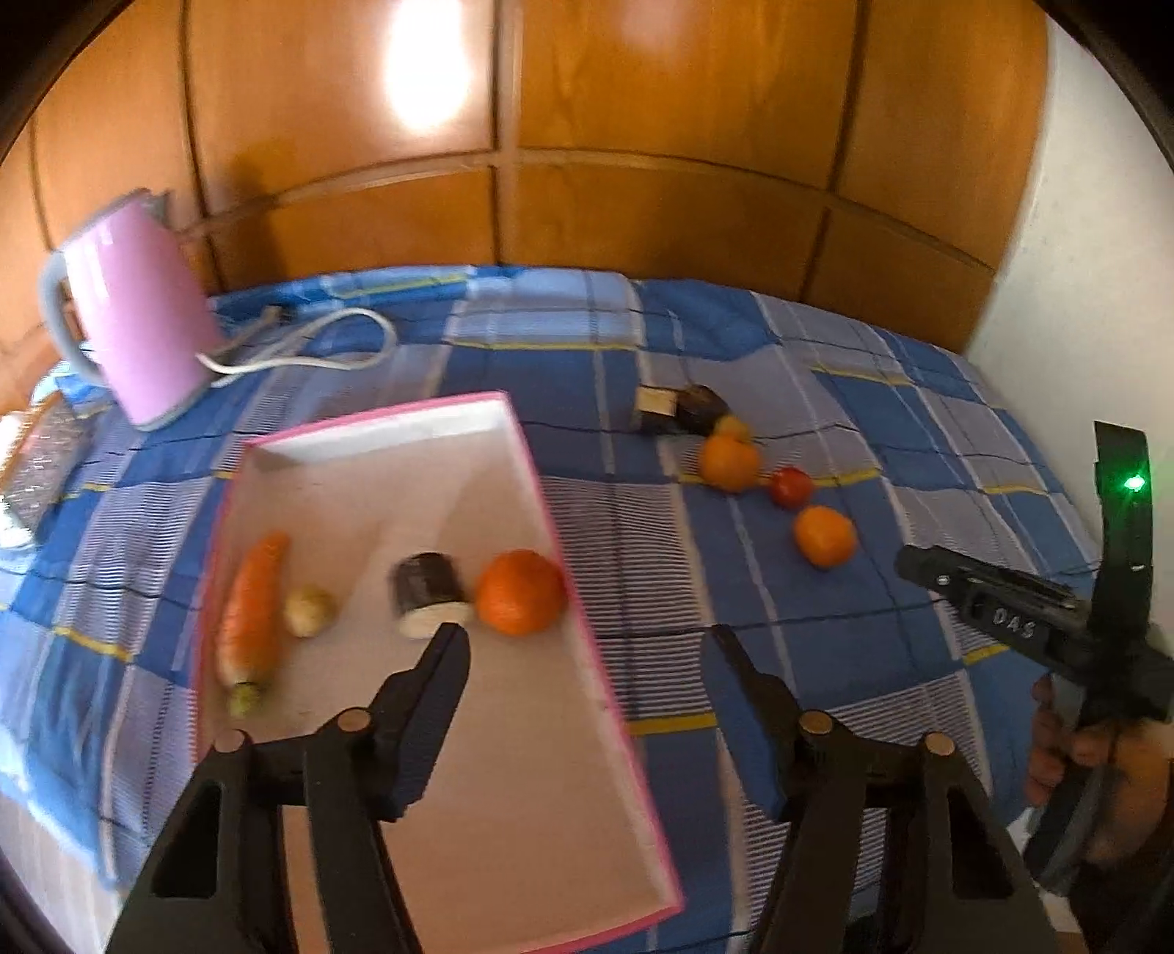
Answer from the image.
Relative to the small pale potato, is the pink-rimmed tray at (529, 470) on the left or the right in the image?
right
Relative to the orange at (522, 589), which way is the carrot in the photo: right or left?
left
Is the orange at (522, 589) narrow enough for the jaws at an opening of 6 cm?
yes
